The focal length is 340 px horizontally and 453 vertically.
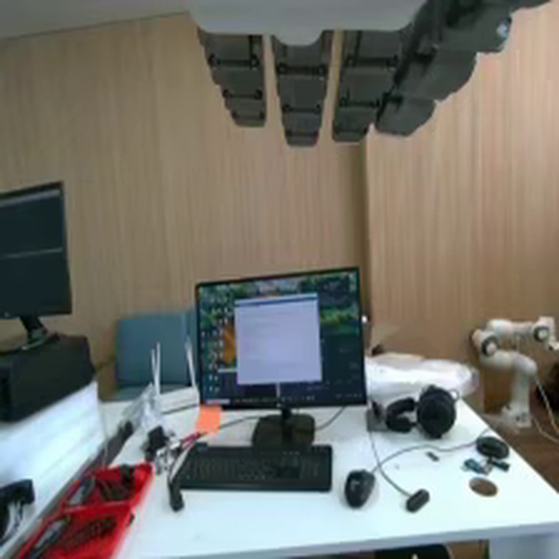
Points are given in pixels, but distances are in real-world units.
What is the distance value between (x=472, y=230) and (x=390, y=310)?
2.532 ft

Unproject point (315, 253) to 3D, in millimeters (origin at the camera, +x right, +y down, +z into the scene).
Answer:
(260, -152, 2743)

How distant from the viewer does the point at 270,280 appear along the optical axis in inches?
43.74

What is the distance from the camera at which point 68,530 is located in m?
0.813

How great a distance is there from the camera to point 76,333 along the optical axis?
9.296 ft

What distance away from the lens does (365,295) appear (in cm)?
272.7

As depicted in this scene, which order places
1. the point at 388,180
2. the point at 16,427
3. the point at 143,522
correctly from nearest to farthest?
the point at 143,522
the point at 16,427
the point at 388,180

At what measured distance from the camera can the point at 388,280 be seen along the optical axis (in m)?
2.560

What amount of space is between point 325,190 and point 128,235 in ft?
5.313

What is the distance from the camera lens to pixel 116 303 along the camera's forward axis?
9.241 ft

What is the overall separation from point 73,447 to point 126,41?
2.438 metres

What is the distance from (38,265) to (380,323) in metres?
2.135

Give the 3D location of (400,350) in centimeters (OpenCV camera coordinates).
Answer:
(89.0, 41.2, 258.9)

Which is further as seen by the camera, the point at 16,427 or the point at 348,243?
the point at 348,243

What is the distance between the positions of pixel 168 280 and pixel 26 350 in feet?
5.552

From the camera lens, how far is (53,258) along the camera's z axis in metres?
1.112

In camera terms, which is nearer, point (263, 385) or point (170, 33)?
point (263, 385)

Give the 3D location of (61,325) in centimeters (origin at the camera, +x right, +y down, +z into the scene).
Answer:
(-185.0, 29.7, 282.8)

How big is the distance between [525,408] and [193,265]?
2616mm

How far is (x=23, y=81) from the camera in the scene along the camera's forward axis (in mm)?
2709

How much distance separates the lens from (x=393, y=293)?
101.03 inches

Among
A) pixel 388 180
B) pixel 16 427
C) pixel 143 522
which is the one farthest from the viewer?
pixel 388 180
